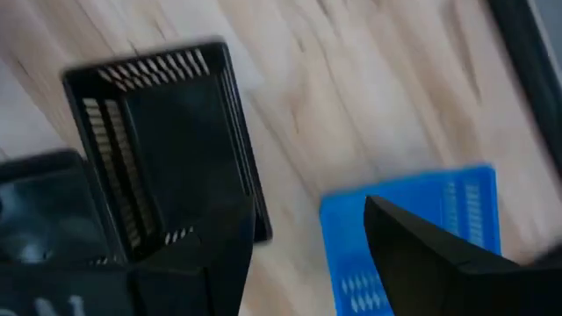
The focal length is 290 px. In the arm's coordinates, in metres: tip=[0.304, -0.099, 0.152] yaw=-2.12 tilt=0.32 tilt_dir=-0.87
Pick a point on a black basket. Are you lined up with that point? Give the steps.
Black basket: at (162, 140)
Going straight down, the gripper lands at: (281, 168)
Gap right in the image ≈ -0.108 m
Gap up in the image ≈ 0.027 m
Image right, in the arm's axes = (cos(yaw), sin(yaw)) = (cos(-2.12), sin(-2.12)) = (-0.522, -0.853)
Image up, in the arm's axes = (-sin(yaw), cos(yaw)) = (0.853, -0.522)
Move = gap right * image right + gap up * image up = -0.108 * (-0.522, -0.853) + 0.027 * (0.853, -0.522) = (0.079, 0.078) m
Target = tip + move = (0.304, -0.099) + (0.079, 0.078) = (0.383, -0.021) m
Distance to move = sqrt(0.079^2 + 0.078^2) = 0.111 m
Lined up (within 0.02 m)? 0.111 >= 0.02, so no
